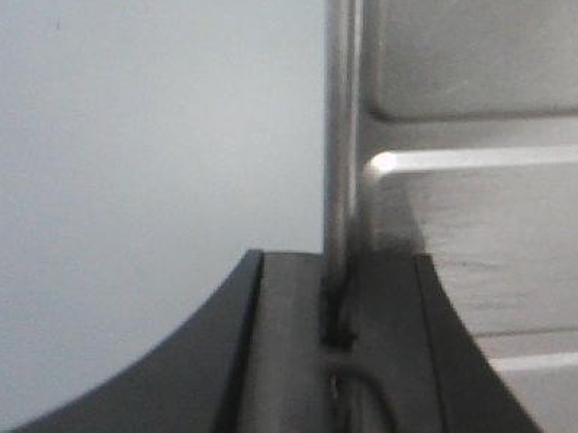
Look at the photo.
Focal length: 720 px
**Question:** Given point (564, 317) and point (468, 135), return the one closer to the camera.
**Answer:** point (468, 135)

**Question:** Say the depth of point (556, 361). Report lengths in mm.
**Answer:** 150

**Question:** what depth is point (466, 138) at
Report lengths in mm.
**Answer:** 123

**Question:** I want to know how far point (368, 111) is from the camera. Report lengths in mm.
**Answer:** 116

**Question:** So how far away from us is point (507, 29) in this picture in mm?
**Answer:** 113

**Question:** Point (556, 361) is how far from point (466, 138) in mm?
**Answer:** 57

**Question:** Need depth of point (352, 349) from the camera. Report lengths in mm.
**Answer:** 95

